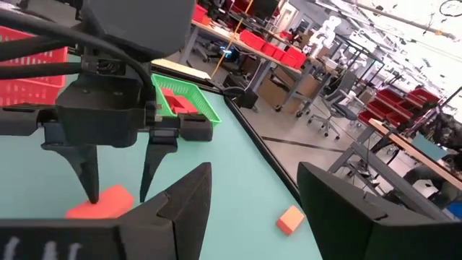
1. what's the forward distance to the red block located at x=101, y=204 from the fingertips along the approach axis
105 millimeters
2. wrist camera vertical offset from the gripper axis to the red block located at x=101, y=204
102 millimeters down
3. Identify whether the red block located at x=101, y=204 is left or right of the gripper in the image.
left
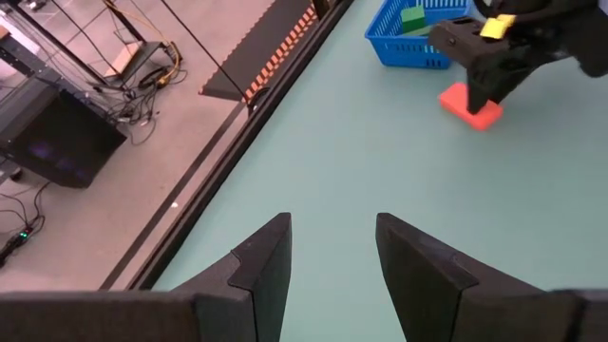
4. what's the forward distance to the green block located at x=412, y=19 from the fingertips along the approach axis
366 millimeters
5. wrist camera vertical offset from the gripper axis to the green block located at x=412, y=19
111 millimeters up
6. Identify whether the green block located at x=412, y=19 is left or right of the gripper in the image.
right
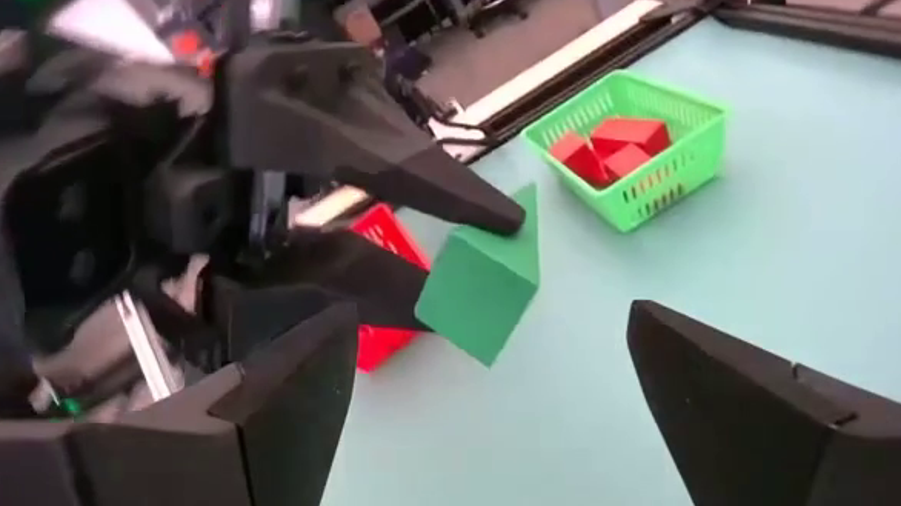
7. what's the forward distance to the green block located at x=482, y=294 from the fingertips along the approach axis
19 millimeters
